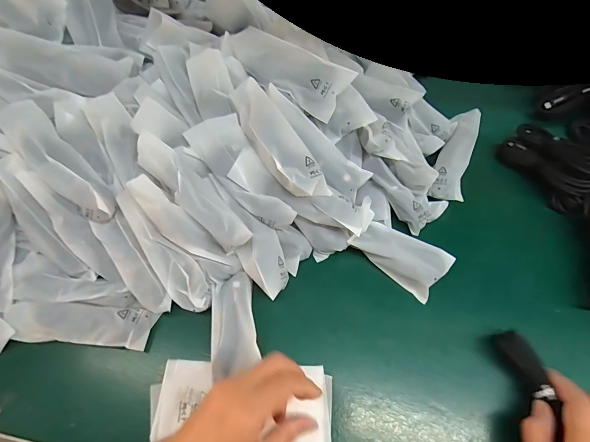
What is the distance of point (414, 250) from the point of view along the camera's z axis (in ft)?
1.198

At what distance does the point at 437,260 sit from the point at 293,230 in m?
0.164

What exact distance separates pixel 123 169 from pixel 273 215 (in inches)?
7.09

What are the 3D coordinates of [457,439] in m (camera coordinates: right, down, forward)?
(0.151, 0.202, 0.301)

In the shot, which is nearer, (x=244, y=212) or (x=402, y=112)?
(x=244, y=212)

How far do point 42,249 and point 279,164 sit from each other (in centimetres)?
28.1

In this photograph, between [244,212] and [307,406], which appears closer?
[307,406]

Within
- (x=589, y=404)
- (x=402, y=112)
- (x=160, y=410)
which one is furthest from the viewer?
(x=402, y=112)

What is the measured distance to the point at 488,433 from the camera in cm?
30.2

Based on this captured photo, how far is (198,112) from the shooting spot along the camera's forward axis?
0.387 metres

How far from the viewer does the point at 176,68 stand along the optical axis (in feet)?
1.278

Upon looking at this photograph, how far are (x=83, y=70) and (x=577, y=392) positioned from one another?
0.570 metres

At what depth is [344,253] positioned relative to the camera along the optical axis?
0.393 metres

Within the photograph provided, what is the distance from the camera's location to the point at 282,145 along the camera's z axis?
0.344 m

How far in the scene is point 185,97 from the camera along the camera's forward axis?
1.271 ft

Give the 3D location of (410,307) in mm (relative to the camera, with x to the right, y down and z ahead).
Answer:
(129, 96, 363)

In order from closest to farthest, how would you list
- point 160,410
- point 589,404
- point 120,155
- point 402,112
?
point 589,404 → point 160,410 → point 120,155 → point 402,112

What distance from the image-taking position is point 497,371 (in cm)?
32.1

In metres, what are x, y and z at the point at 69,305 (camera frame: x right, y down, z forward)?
(-0.240, 0.090, 0.346)

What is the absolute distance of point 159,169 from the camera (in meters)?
0.340

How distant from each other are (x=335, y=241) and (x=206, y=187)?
0.157 meters

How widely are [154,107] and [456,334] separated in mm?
399
